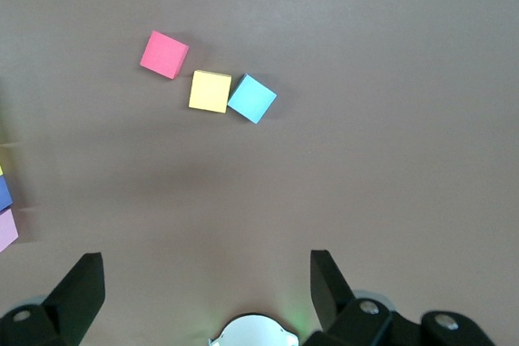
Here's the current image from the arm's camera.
To be centred horizontally in the shot, must the red-pink block at pixel column 165, row 53 move to the right or to the left? -> right
Toward the blue cube at pixel column 251, row 98: must the red-pink block at pixel column 165, row 53 shift left or right in the frame? -> right
Is a finger opening of 30 mm wide enough for the pale yellow block at pixel column 209, row 92? -> no
Does the red-pink block at pixel column 165, row 53 span more than 100 mm in width? -> no
Is the blue cube at pixel column 251, row 98 too wide to fit between gripper fingers opened all the way to 30 mm? -> yes
